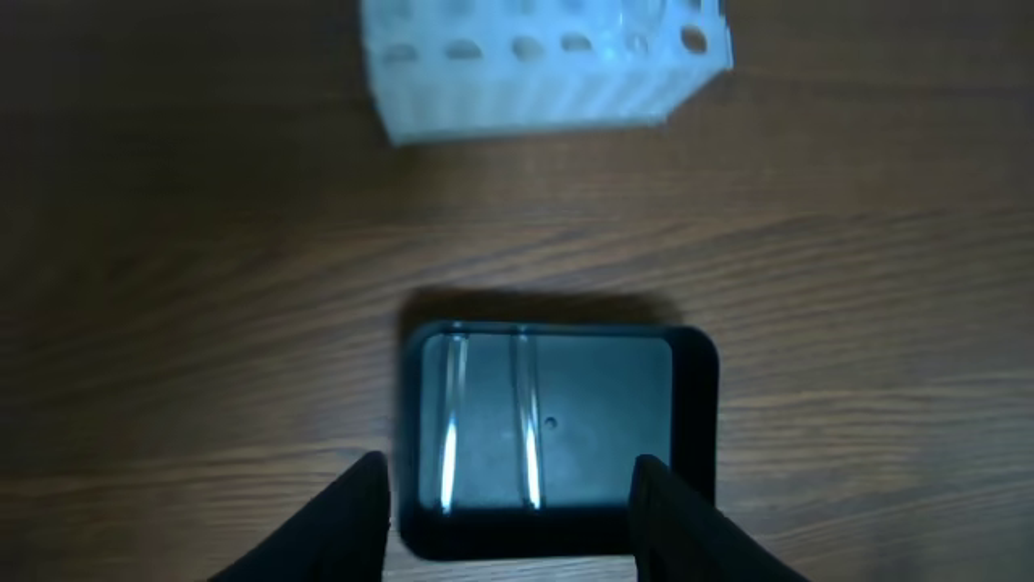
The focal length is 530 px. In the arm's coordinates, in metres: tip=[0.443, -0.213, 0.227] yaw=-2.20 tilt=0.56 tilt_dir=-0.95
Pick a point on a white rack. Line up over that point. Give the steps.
White rack: pixel (533, 89)
Where the gripper would land: (457, 370)
Offset right in the picture ~ 0.036 m
Offset up in the picture ~ 0.159 m
Picture right, in the arm's axes = (cos(yaw), sin(yaw)) = (cos(-2.20), sin(-2.20)) = (-0.589, -0.808)
Picture up, in the arm's axes = (-sin(yaw), cos(yaw)) = (0.808, -0.589)
Move = offset right * picture right + offset up * picture up = 0.036 * (-0.589, -0.808) + 0.159 * (0.808, -0.589) = (0.107, -0.123) m
Goal = tip + move = (0.443, -0.213) + (0.107, -0.123) = (0.550, -0.336) m
Length of the move = sqrt(0.107**2 + (-0.123)**2) = 0.163 m
Lined up before moving (within 0.02 m)? 0.163 >= 0.02, so no
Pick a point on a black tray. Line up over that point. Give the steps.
Black tray: pixel (697, 424)
Where the gripper would land: (457, 370)
Offset right in the picture ~ 0.146 m
Offset up in the picture ~ -0.029 m
Picture right, in the arm's axes = (cos(yaw), sin(yaw)) = (cos(-2.20), sin(-2.20)) = (-0.589, -0.808)
Picture up, in the arm's axes = (-sin(yaw), cos(yaw)) = (0.808, -0.589)
Move = offset right * picture right + offset up * picture up = 0.146 * (-0.589, -0.808) + (-0.029) * (0.808, -0.589) = (-0.109, -0.101) m
Goal = tip + move = (0.443, -0.213) + (-0.109, -0.101) = (0.334, -0.314) m
Length of the move = sqrt((-0.109)**2 + (-0.101)**2) = 0.149 m
Lined up before moving (within 0.02 m)? 0.149 >= 0.02, so no
